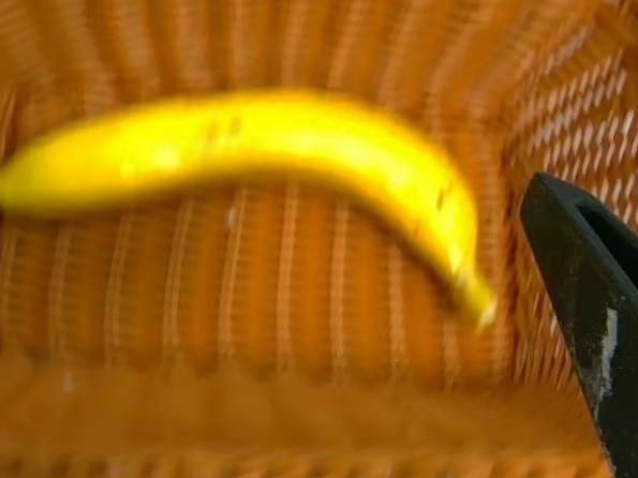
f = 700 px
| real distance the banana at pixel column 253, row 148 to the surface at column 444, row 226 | 8.4 cm |
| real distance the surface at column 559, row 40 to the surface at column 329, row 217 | 11.7 cm |
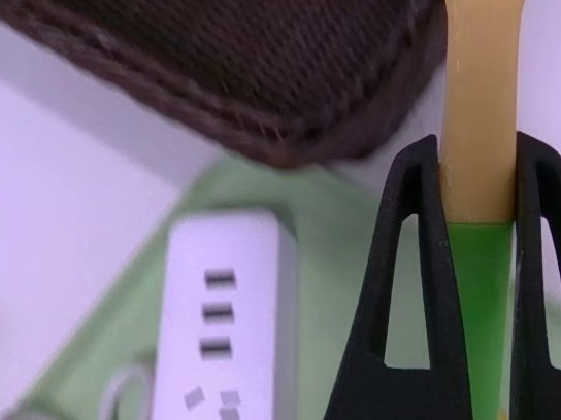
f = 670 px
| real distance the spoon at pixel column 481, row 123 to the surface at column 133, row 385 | 24.9 cm |
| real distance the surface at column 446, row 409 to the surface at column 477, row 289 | 3.8 cm |
